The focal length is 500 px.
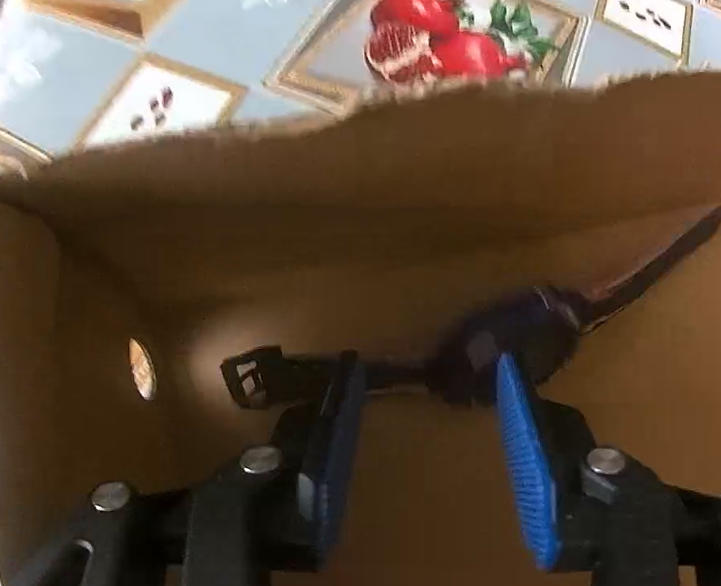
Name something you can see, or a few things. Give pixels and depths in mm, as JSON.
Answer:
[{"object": "open brown cardboard box", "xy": [506, 173], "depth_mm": 122}]

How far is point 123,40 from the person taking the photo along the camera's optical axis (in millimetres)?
213

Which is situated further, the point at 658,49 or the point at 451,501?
the point at 658,49

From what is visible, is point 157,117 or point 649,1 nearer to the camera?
point 157,117

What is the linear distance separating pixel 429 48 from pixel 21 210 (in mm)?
198

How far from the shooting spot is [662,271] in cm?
19.0

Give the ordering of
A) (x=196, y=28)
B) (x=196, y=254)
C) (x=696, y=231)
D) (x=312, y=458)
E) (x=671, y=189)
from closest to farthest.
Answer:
(x=312, y=458), (x=196, y=254), (x=671, y=189), (x=696, y=231), (x=196, y=28)

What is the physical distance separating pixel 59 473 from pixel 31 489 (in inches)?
0.41

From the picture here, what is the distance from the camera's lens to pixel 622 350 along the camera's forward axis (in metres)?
0.18

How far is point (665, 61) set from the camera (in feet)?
0.76

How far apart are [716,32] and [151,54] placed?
35.0 centimetres

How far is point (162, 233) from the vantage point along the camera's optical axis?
0.11m

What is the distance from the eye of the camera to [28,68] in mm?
206

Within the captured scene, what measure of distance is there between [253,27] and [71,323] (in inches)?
7.07

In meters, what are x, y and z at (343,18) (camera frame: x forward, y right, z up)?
(0.222, -0.012, 0.136)

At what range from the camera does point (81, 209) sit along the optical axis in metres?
0.09

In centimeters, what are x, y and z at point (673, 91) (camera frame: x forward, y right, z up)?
(9.5, 7.4, 4.8)

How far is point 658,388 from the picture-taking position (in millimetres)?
179
